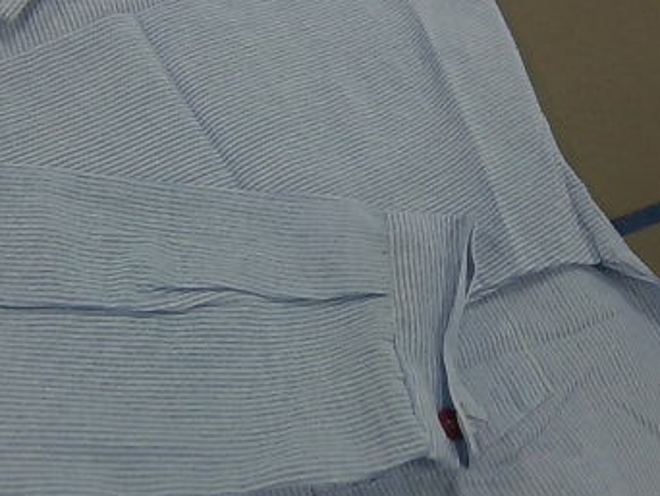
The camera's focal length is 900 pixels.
Input: What is the depth value of the point at (141, 425) (cm)? Answer in a sentence.
Output: The point at (141, 425) lies at roughly 30.8 cm from the camera.
Input: Please give distance of the point at (585, 493) from the point at (141, 425). In cm, please. Reply in plain English.
Output: Straight-line distance, the point at (585, 493) to the point at (141, 425): 17.0 cm.
Input: How much is the distance from the point at (543, 87) to the point at (211, 161) (cm)? Answer in a sentence.
Output: The straight-line distance between the point at (543, 87) and the point at (211, 161) is 16.6 cm.
Input: Compare the depth of the point at (543, 87) and the point at (350, 442). Which is farther? Answer in a sentence.
Output: Given the point at (543, 87) and the point at (350, 442), the farther one from the lens is the point at (543, 87).
